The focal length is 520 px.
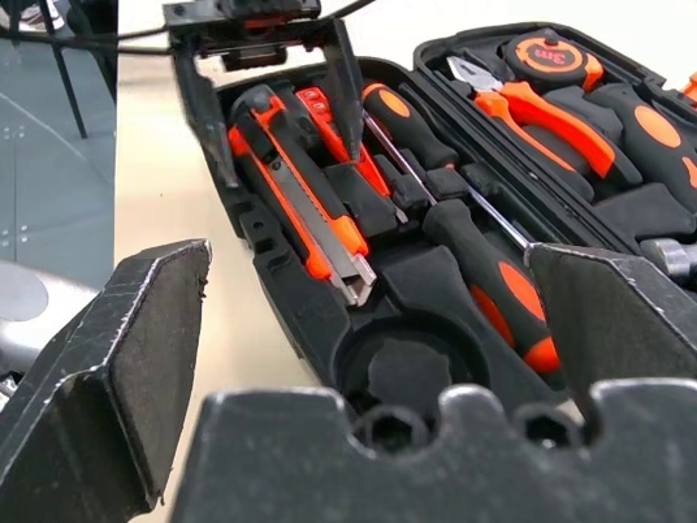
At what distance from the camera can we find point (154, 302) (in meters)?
0.07

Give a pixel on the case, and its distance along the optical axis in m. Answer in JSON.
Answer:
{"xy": [252, 238], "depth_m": 0.234}

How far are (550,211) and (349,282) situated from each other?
0.349ft

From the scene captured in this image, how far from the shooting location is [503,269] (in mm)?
225

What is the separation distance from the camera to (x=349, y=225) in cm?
23.4

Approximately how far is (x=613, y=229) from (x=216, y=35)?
0.21 meters

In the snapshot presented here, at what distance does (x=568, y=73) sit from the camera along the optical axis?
336 mm

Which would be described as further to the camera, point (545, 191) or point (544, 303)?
point (545, 191)

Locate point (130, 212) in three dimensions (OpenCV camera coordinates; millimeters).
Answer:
(-120, -27, 281)

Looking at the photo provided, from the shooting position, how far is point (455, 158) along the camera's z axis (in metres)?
0.28

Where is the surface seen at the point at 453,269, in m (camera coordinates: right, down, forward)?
(0.046, 0.003, 0.230)

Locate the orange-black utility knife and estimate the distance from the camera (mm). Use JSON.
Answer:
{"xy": [314, 217], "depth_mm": 239}

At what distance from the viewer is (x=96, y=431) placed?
0.198ft

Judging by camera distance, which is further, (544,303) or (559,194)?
(559,194)

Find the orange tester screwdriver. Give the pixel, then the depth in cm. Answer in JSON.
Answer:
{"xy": [319, 115], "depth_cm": 28.8}

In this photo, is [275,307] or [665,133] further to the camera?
[665,133]

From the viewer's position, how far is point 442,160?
277mm

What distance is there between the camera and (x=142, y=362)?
6.6cm

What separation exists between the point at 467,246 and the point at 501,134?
0.281 ft

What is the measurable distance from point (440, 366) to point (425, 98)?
0.581 feet
